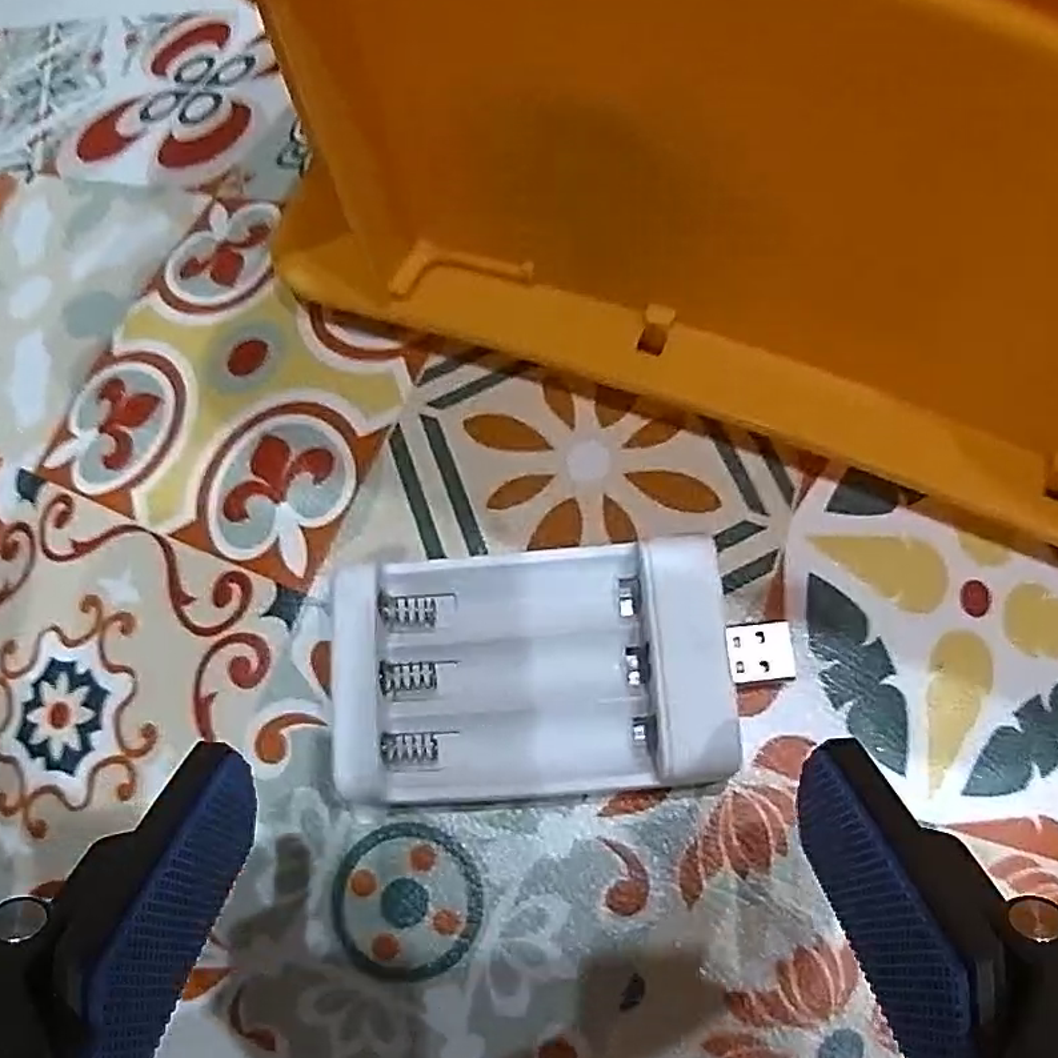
<question>How wide is the white USB battery charger at (x=534, y=678), for grasping purposes? (in mm) Format: JSON</question>
<answer>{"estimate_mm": 49}</answer>
<question>How big is the white USB battery charger at (x=534, y=678) along its longest side? (in mm) Format: JSON</question>
<answer>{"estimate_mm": 75}</answer>
<question>Roughly how far is the white USB battery charger at (x=534, y=678) from the orange basket at (x=848, y=112) in the actual scene? (in mm) Format: JSON</question>
<answer>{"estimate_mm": 114}</answer>
<question>Tell me the distance from the viewpoint to the orange basket at (x=848, y=112). (in mm) Format: JSON</question>
<answer>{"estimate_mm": 97}</answer>
